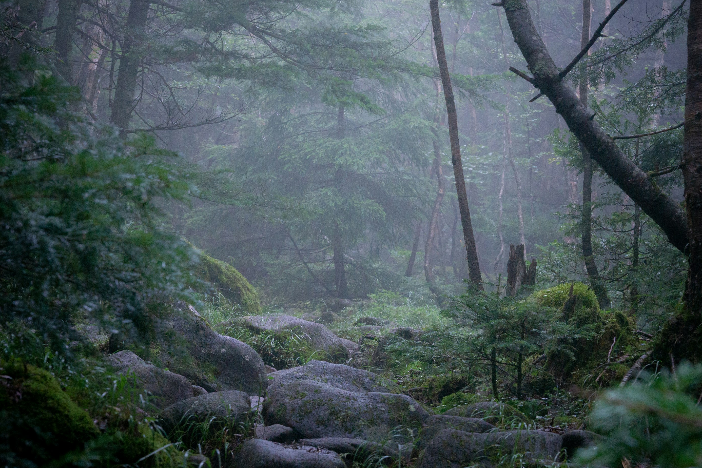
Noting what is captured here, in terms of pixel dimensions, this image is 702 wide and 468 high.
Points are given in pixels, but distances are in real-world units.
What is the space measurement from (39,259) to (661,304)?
7078 mm

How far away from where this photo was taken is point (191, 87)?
75.2 feet

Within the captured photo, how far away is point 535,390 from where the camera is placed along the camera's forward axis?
5.95 meters

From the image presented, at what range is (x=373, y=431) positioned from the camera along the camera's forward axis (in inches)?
194

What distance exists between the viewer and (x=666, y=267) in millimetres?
6995

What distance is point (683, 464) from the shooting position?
1063 millimetres

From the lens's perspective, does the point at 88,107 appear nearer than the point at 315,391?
No

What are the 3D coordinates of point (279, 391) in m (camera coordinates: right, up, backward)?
(-0.71, -1.60, -5.23)

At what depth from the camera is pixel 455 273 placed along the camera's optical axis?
26384 millimetres

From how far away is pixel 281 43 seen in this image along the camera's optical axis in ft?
46.0

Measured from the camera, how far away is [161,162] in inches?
100.0

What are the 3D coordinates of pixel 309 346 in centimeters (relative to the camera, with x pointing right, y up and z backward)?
(-69, -194, -889)

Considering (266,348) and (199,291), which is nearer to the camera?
(199,291)

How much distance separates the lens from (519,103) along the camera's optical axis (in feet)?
101

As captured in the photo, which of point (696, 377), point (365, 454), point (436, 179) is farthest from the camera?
point (436, 179)

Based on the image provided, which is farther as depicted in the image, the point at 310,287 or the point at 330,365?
the point at 310,287

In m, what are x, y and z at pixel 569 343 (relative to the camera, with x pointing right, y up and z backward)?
(2.59, -1.30, -5.99)

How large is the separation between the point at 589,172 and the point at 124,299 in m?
8.79

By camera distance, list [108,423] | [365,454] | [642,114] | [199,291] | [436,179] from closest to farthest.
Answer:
1. [199,291]
2. [108,423]
3. [365,454]
4. [642,114]
5. [436,179]

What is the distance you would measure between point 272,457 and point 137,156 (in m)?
2.40

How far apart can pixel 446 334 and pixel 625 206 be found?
3963 millimetres

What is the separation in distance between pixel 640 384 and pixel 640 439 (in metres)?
0.15

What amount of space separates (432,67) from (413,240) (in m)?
11.6
